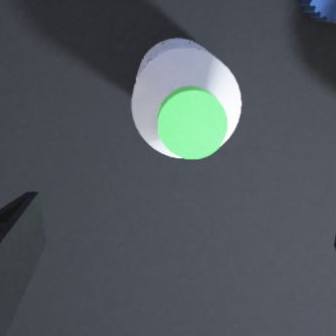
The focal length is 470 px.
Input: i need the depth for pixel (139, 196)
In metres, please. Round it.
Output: 0.36 metres
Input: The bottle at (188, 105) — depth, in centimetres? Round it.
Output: 20 centimetres
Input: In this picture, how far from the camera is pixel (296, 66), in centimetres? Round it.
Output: 33 centimetres
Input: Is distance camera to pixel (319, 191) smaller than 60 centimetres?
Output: yep
